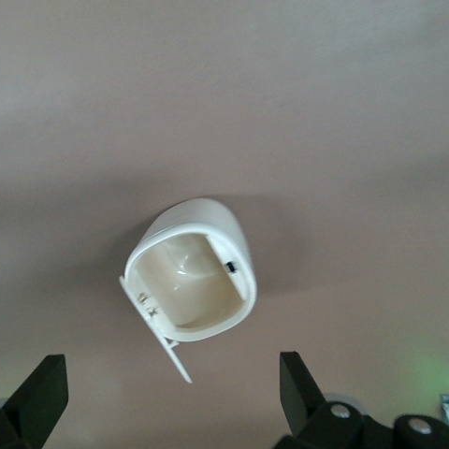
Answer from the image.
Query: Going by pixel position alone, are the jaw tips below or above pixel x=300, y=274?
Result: Below
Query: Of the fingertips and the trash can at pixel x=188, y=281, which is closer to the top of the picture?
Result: The trash can at pixel x=188, y=281
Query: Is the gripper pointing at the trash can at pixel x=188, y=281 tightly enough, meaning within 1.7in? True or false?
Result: False
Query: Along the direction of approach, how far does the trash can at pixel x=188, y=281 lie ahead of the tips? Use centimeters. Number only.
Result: 32.4
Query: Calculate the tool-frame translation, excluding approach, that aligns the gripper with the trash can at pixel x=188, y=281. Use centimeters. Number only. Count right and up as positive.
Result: [-0.7, -6.4]
